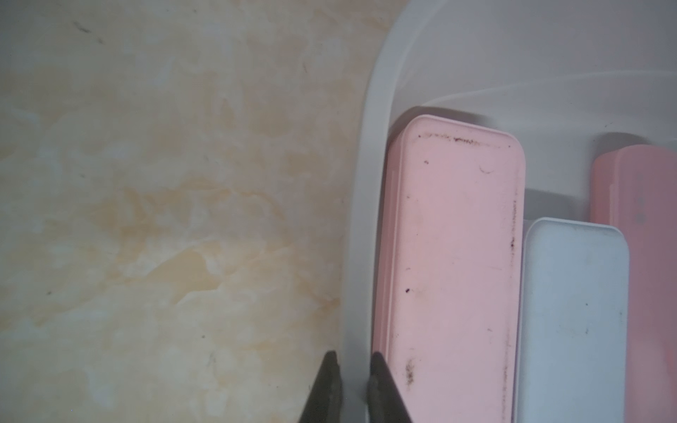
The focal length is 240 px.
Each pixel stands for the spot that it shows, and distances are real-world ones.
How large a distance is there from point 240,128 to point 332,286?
0.381 ft

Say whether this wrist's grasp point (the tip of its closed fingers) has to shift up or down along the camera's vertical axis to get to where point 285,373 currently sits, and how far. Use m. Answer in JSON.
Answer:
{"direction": "down", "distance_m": 0.043}

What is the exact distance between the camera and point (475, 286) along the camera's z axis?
0.123 m

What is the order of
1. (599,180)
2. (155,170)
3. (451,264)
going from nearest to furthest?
1. (451,264)
2. (155,170)
3. (599,180)

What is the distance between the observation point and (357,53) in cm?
17.0

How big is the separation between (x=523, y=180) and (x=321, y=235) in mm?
121

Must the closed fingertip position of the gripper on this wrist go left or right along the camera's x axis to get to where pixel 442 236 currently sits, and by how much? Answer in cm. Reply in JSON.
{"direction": "right", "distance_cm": 5.0}

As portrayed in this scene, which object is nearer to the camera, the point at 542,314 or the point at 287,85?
the point at 542,314

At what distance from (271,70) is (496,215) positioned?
0.537 feet

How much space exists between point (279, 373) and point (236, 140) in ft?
0.478

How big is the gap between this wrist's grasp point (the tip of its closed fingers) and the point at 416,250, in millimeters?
56

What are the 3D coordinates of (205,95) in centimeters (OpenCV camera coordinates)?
(-9.1, -7.6, 15.3)

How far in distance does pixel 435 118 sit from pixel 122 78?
18.9cm

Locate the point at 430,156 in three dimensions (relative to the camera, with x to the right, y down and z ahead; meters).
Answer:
(0.044, -0.031, 0.120)

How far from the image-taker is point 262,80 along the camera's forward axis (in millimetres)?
159

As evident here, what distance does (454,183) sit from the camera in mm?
123

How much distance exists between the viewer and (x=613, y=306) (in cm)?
13.9

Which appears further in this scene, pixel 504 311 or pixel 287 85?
pixel 287 85

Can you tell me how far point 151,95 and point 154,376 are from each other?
0.162 meters

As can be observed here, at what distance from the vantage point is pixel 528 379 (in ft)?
0.428

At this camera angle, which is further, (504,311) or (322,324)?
(322,324)

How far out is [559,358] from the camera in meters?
0.134

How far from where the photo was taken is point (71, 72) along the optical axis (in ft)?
0.466

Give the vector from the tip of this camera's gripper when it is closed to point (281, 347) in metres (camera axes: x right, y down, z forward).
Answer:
(-0.042, 0.027, 0.060)

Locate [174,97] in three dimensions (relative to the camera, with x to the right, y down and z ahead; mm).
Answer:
(-109, -73, 150)

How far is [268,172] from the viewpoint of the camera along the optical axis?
15.8cm

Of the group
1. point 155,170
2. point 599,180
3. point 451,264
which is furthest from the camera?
point 599,180
